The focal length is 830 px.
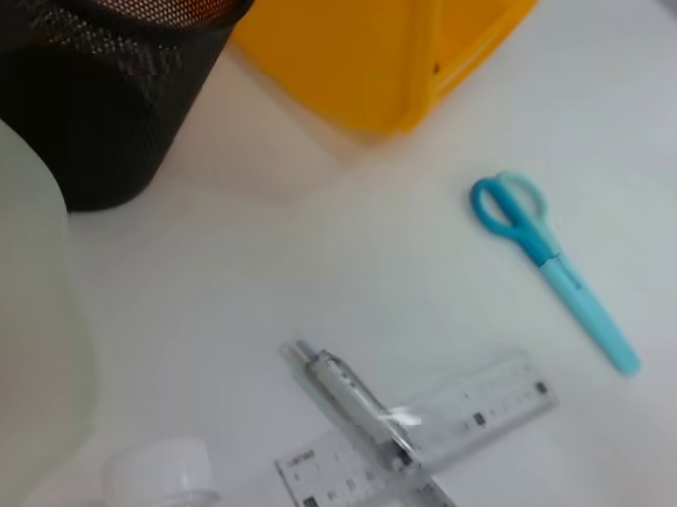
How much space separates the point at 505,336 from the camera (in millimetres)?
403

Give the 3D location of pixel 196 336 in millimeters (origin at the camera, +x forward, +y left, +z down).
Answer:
(323, 55, 32)

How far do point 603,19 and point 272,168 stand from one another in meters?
0.365

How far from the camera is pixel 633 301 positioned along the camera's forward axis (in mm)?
464

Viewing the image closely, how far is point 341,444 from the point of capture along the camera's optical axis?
328 mm

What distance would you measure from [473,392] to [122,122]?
7.52 inches

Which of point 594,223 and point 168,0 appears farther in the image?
point 594,223

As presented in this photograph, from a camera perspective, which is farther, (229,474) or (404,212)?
(404,212)

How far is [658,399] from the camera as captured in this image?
43.0cm

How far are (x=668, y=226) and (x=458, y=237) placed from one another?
0.171 meters

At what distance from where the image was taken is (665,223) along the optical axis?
1.709ft

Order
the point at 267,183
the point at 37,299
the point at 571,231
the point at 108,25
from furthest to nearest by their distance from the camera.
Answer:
the point at 571,231 > the point at 267,183 > the point at 37,299 > the point at 108,25

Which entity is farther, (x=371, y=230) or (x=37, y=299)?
(x=371, y=230)

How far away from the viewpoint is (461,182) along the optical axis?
44.9 centimetres

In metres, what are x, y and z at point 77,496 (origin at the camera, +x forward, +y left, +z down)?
(0.273, 0.085, 0.079)

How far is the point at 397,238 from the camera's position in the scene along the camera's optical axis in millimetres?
404

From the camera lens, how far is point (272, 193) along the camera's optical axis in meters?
0.381

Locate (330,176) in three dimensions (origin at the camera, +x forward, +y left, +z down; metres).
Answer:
(0.404, 0.004, -0.037)

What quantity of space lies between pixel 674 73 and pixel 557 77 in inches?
5.58

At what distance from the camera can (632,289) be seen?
47.0 centimetres

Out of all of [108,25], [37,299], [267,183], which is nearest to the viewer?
[108,25]

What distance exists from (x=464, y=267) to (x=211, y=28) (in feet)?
0.654

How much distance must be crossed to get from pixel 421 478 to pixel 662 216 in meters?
0.276
